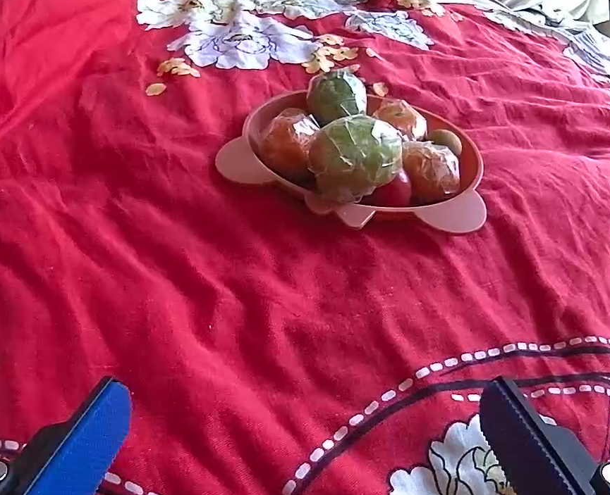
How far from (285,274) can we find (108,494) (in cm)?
12.9

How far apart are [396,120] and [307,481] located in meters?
0.225

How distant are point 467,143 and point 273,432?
227mm

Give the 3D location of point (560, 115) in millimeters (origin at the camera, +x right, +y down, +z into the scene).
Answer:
(238, -126, 343)

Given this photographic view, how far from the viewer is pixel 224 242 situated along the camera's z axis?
0.220m

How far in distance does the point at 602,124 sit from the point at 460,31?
24.3 centimetres

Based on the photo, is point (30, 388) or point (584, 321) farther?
point (584, 321)

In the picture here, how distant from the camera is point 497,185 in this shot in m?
0.264

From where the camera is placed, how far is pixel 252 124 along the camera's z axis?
0.277 meters

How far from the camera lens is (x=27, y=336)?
0.518 feet

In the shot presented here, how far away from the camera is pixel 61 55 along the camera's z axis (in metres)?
0.328

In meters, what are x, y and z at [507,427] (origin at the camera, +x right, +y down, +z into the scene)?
(0.050, 0.043, 0.091)

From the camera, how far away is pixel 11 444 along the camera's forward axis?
12.8 centimetres

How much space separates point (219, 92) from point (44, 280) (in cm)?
20.0

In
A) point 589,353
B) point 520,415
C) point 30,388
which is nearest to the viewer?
point 520,415

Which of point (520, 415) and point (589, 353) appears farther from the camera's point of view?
point (589, 353)

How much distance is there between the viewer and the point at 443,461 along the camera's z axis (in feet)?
0.504

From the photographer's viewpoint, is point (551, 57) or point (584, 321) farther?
point (551, 57)

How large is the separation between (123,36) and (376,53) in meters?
0.271

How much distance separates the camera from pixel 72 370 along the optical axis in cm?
15.4

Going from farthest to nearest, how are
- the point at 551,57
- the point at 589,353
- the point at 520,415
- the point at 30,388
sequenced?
the point at 551,57 > the point at 589,353 > the point at 30,388 > the point at 520,415

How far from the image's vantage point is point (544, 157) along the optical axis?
0.297 metres

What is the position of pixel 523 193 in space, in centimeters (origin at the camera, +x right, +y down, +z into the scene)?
(14.2, -3.7, 25.7)
